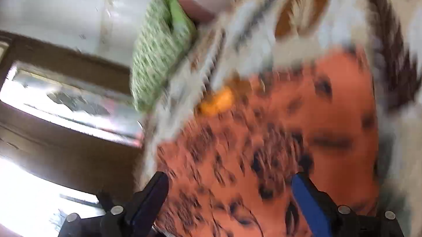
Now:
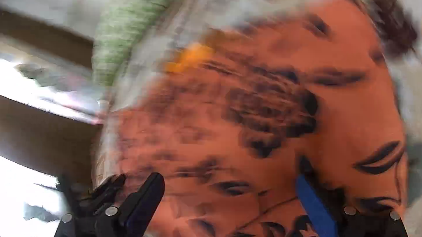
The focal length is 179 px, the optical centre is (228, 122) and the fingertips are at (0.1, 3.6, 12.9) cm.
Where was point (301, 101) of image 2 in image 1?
[300, 158]
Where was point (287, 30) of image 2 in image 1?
[299, 87]
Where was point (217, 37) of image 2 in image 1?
[242, 84]
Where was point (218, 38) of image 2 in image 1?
[245, 86]
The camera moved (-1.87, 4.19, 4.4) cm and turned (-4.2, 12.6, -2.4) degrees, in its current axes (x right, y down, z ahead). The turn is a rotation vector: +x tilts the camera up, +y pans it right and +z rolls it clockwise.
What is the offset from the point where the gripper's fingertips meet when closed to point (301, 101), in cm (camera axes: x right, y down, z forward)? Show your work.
Match in image 1: (300, 158)
Lens distortion: too large to triangulate
Depth by eye ~ 13.5 cm
Right of the camera ~ 5.9 cm
Down from the camera ~ -1.7 cm
From the fingertips = (right, down, depth) - fingertips = (5.9, -1.7, 13.5) - (0.1, 3.6, 12.9) = (5.8, -5.3, 0.6) cm
Between the fingers? no
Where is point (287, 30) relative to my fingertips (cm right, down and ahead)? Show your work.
Match in image 1: (299, 87)
Lens distortion: too large to triangulate
Depth by eye ~ 16.3 cm
Right of the camera ~ 6.2 cm
Down from the camera ~ -9.7 cm
From the fingertips = (right, down, depth) - fingertips = (6.2, -9.7, 16.3) - (0.1, 3.6, 12.9) = (6.1, -13.3, 3.4) cm
Between the fingers? no
